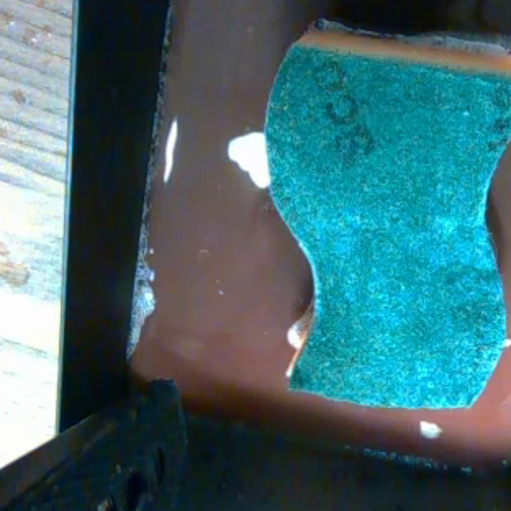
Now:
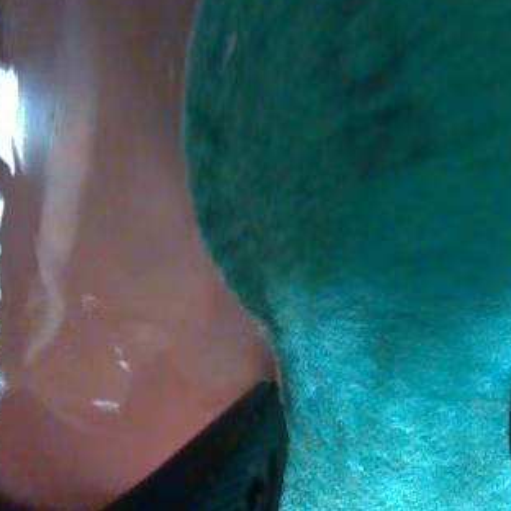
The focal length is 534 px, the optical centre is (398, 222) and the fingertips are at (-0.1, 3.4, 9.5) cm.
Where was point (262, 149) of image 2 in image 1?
[299, 152]
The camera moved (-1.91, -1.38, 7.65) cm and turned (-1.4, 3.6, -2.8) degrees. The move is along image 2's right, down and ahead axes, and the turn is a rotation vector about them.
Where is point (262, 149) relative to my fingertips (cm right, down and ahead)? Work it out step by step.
In image 1: (299, 152)
Lens distortion: small, but the point shifts too little to triangulate reliably
Estimated depth ≈ 8.7 cm
Right of the camera = (x - centre x) × depth / focal length = (262 - 398) × 8.7 / 534 = -2.2 cm
Down from the camera = (y - centre y) × depth / focal length = (149 - 222) × 8.7 / 534 = -1.2 cm
Offset = (right, down, depth) - fingertips = (-2.2, -1.2, 8.7) - (-0.1, 3.4, 9.5) = (-2.1, -4.6, -0.8) cm
Between the fingers? no
